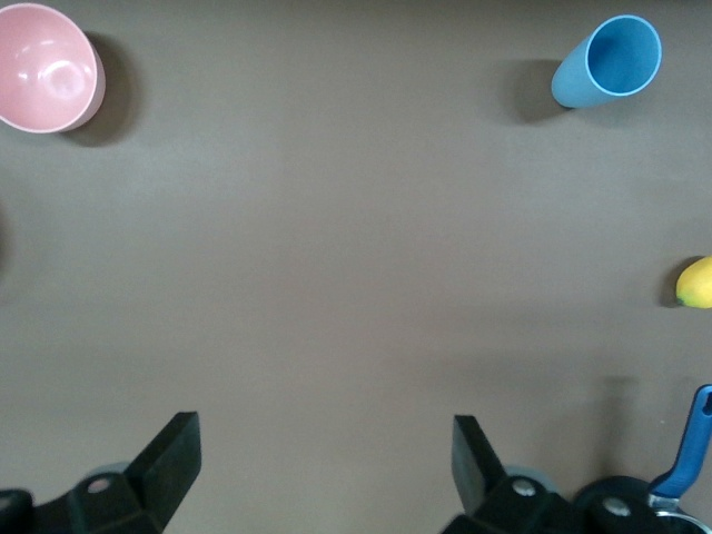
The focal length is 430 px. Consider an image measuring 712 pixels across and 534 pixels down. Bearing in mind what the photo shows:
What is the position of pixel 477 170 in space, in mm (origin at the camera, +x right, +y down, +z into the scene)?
(152, -126, 551)

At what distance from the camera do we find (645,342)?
0.586 meters

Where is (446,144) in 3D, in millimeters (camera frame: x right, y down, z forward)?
(112, -158, 546)

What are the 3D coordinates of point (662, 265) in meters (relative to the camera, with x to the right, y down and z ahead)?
(0.408, -0.005, 0.572)

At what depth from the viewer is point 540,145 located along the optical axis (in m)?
0.548

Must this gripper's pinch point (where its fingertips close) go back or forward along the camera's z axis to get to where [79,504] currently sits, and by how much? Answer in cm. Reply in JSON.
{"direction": "back", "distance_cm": 6.5}

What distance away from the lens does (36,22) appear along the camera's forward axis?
48.9cm

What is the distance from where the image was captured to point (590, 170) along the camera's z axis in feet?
1.817

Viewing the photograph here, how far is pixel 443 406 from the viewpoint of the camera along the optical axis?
1.944 feet

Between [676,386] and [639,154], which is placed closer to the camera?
[639,154]

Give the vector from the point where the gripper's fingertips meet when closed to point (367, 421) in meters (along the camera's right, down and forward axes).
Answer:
(0.023, 0.150, 0.429)

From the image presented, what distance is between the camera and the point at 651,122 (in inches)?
21.55

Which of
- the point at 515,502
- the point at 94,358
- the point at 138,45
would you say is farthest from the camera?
the point at 94,358

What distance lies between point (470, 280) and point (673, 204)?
0.940ft

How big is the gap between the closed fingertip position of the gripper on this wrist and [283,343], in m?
0.421

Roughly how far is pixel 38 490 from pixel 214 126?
559 mm

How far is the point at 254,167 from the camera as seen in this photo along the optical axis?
0.543 meters

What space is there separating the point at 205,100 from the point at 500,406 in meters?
0.560

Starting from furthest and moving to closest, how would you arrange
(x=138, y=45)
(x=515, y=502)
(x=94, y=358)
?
(x=94, y=358) → (x=138, y=45) → (x=515, y=502)

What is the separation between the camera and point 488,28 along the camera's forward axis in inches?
20.81

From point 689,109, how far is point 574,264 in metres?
0.241

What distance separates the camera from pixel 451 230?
0.560m

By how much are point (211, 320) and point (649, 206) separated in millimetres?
595

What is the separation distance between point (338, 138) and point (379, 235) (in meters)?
0.133

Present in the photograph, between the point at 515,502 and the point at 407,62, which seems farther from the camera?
the point at 407,62

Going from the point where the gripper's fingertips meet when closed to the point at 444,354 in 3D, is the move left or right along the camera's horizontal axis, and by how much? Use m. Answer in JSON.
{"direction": "right", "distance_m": 0.127}

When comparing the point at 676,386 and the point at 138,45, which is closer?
the point at 138,45
